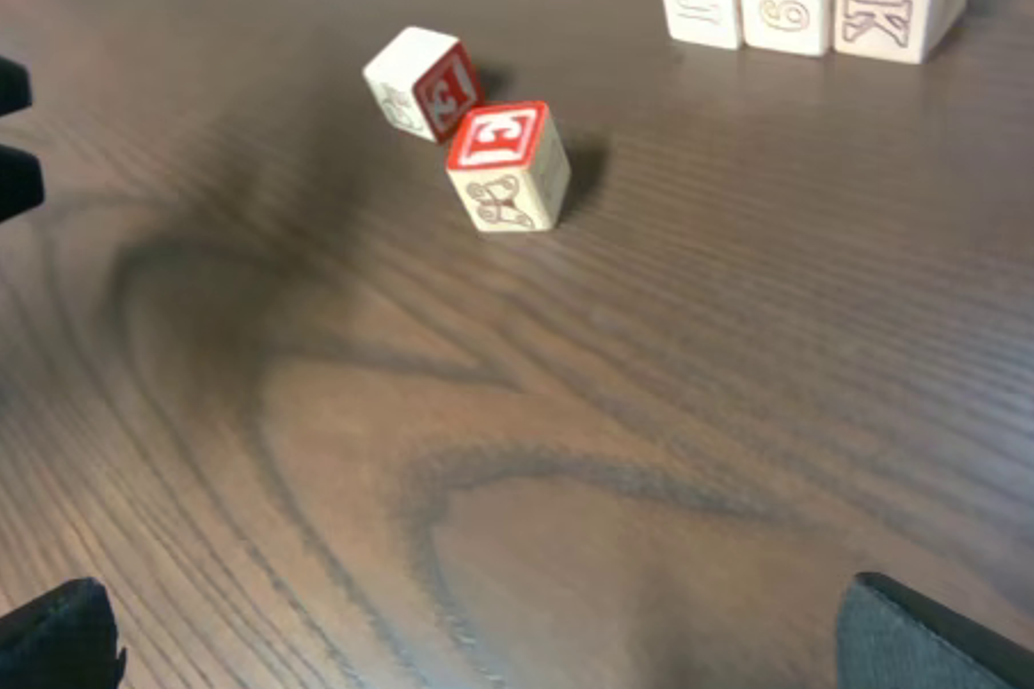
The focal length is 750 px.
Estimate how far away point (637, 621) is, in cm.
17.4
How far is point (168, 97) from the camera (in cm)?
41.2
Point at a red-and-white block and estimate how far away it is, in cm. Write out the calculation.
Location: (804, 21)
Endpoints: (742, 5), (831, 5)
Span in the image = 831 − 742 = 89 px
True span ≈ 2.9 cm
Depth = focal length × true span / span in the image = 750 × 2.9 / 89 = 24.4 cm
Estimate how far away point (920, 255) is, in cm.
19.8
